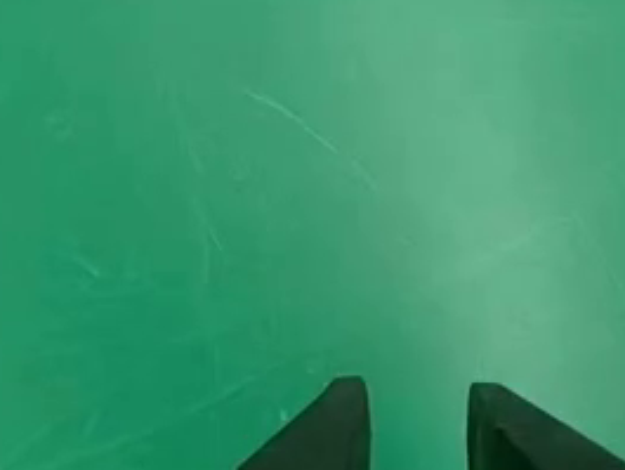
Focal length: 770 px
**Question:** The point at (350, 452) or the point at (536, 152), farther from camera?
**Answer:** the point at (536, 152)

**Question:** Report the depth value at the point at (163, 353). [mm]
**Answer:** 174 millimetres

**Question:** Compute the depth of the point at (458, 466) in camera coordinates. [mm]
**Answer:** 162 millimetres

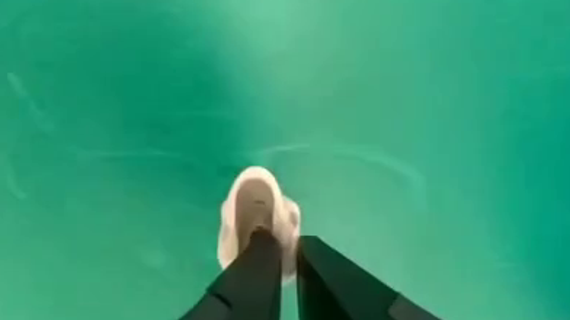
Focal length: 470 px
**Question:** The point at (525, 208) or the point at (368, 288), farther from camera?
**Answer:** the point at (525, 208)

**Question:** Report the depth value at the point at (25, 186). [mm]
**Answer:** 117 millimetres

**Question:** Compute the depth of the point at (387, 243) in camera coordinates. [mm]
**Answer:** 146 millimetres

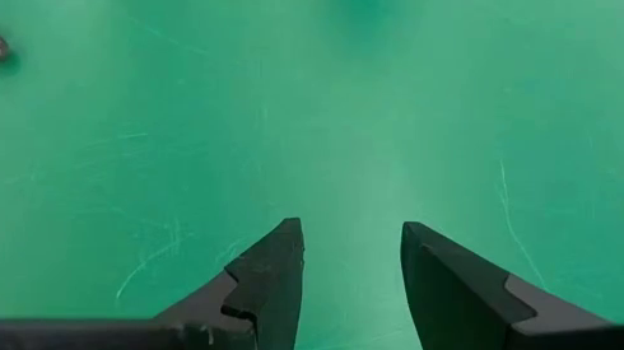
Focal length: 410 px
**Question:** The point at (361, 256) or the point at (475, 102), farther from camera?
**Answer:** the point at (475, 102)

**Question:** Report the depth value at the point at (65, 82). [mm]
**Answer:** 274 millimetres

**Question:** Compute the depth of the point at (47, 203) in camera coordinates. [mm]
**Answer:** 238 millimetres

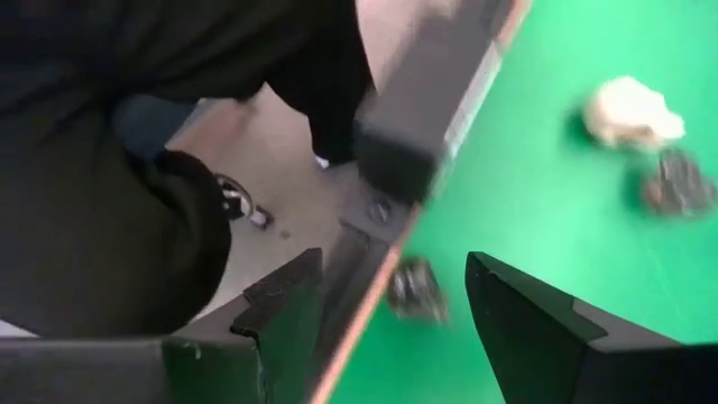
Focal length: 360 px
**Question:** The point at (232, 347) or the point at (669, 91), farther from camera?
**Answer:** the point at (669, 91)

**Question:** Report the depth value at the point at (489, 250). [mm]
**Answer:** 139 millimetres

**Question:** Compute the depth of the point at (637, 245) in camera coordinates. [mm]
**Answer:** 139 millimetres

